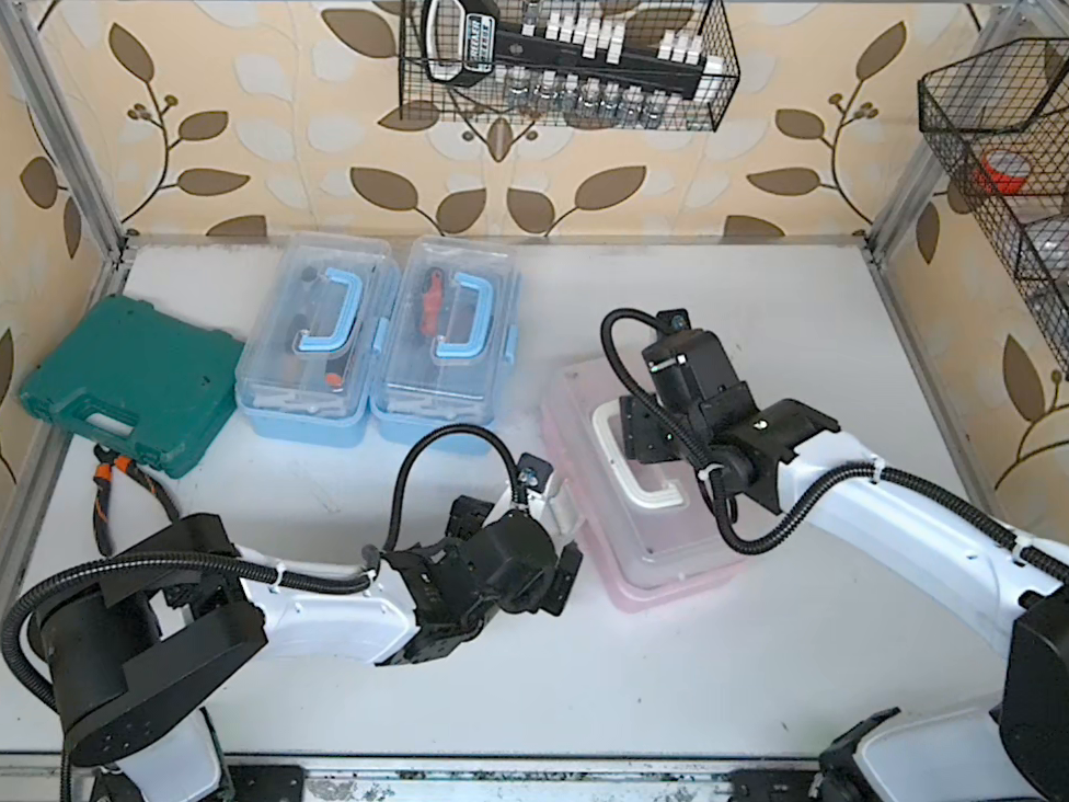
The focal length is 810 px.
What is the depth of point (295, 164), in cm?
115.4
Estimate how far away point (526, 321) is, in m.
1.159
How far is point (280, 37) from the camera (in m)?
1.003
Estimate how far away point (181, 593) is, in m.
0.505
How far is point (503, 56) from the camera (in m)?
0.881
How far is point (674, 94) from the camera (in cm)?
87.1
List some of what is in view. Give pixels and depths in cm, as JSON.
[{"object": "green tool case", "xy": [167, 382], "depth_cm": 100.3}, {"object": "orange screwdriver far box", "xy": [430, 304], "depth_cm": 105.0}, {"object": "black socket set holder", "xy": [463, 36], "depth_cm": 87.1}, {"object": "red tape roll", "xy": [1004, 183], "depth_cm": 82.8}]
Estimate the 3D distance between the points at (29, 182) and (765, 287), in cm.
102.8
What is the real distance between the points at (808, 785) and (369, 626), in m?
0.491
